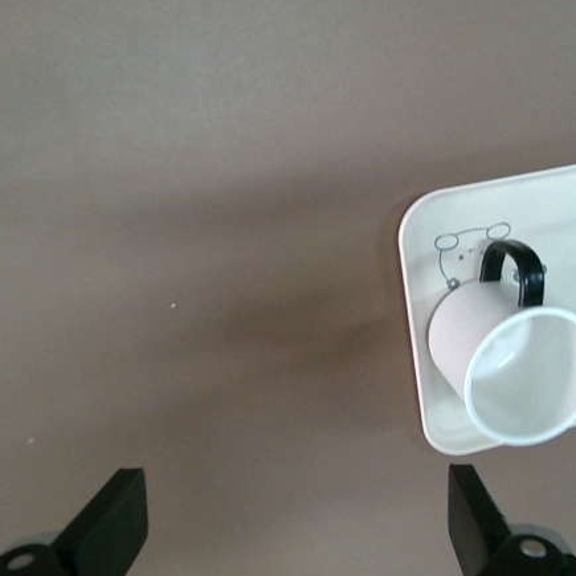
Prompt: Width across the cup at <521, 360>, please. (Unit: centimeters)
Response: About 8.4 cm.

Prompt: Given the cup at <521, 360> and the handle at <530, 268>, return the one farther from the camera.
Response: The cup.

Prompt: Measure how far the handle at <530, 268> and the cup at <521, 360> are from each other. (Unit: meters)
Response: It comes to 0.122 m.

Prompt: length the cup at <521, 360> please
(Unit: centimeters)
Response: 11.8 cm or so.

